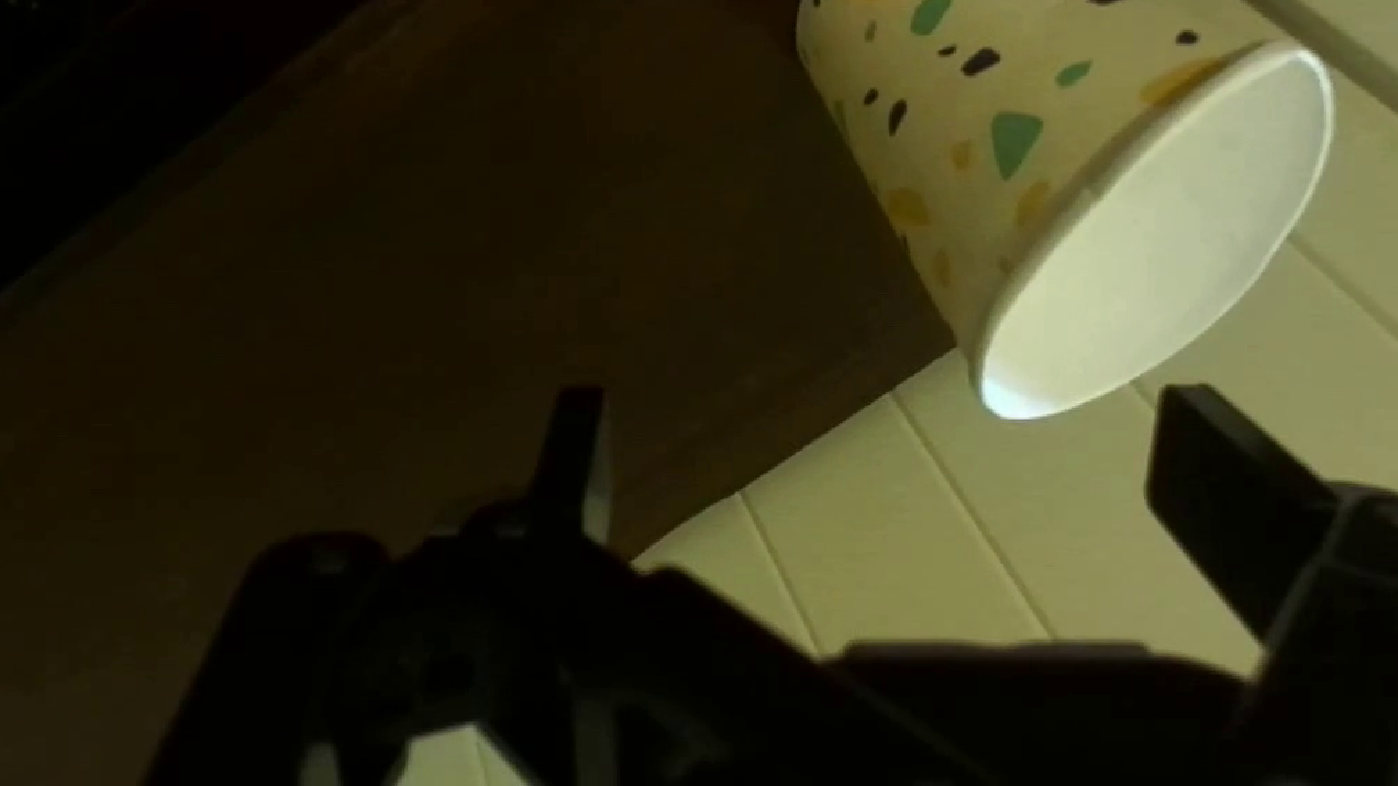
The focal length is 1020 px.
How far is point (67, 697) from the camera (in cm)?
36.3
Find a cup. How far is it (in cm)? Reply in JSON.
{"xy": [1086, 139], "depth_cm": 19.9}
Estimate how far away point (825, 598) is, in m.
0.42
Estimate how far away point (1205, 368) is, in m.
0.40
